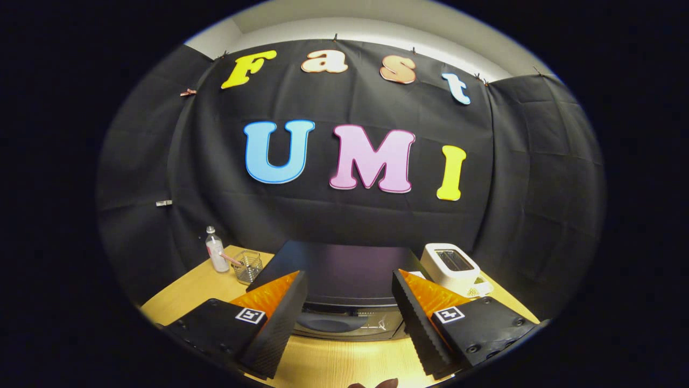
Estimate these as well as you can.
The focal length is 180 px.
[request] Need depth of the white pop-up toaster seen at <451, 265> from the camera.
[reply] Approximately 38.1 cm.
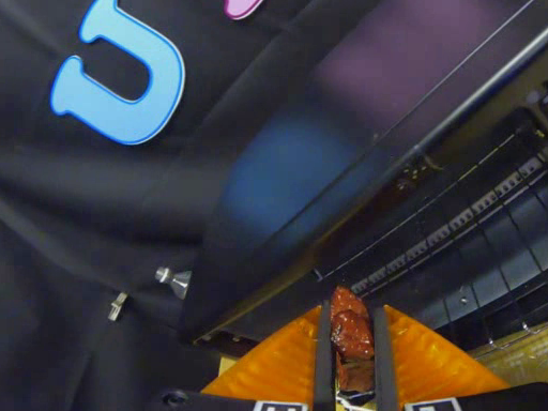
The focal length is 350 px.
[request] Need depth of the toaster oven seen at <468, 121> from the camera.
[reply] Approximately 8.4 cm.
